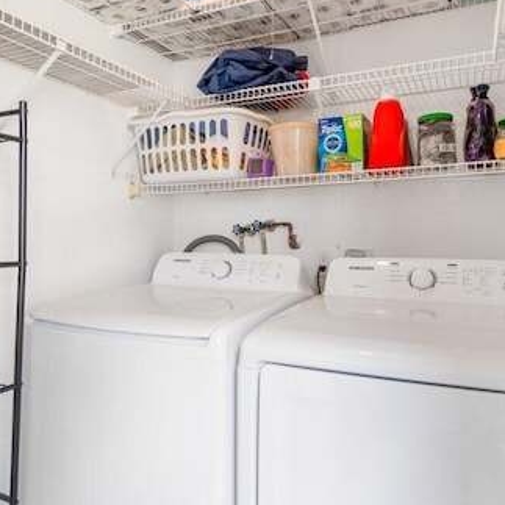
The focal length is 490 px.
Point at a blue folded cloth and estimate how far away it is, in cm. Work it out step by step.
Position in the image: (250, 69)
Edges: (197, 82), (307, 60)
Size in the image = √((307 - 197)² + (82 - 60)²) = 112 px
True size ≈ 34.6 cm
Depth = focal length × true size / size in the image = 490 × 34.6 / 112 = 151.4 cm
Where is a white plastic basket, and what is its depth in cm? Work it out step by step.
Position in the image: (202, 144)
Edges: (139, 155), (266, 135)
Size in the image = √((266 - 139)² + (155 - 135)²) = 129 px
True size ≈ 40.7 cm
Depth = focal length × true size / size in the image = 490 × 40.7 / 129 = 154.6 cm
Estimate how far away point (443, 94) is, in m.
1.527
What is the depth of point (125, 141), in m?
1.677
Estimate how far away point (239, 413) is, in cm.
97.7
